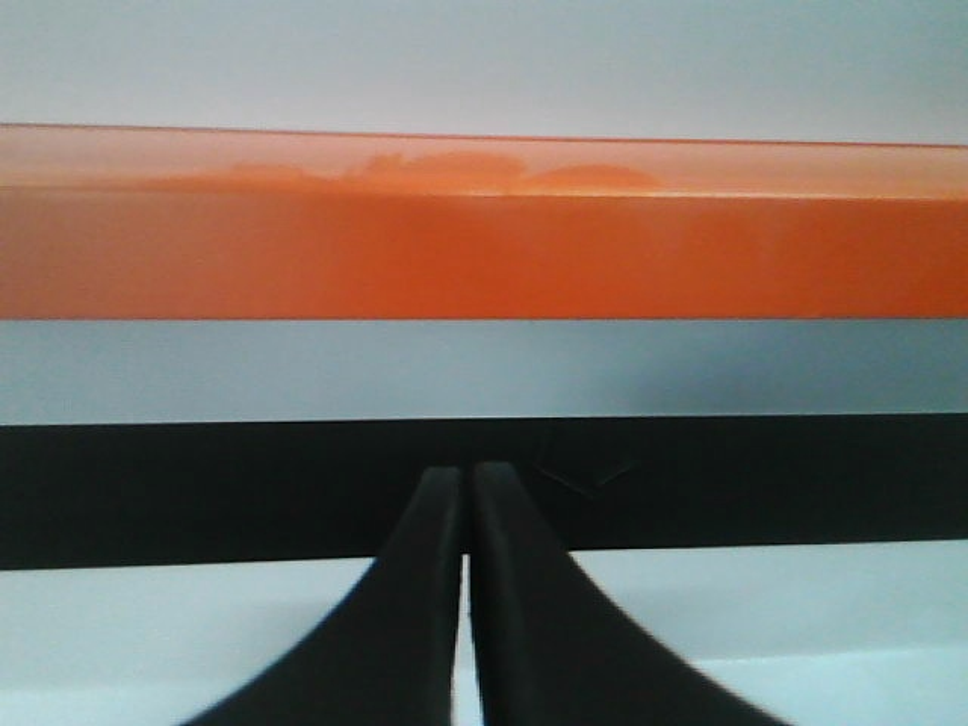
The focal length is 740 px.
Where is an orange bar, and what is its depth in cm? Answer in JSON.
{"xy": [129, 223], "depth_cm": 11.3}
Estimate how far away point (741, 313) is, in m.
0.130
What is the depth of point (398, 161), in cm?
12.1
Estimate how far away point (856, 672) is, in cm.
17.1
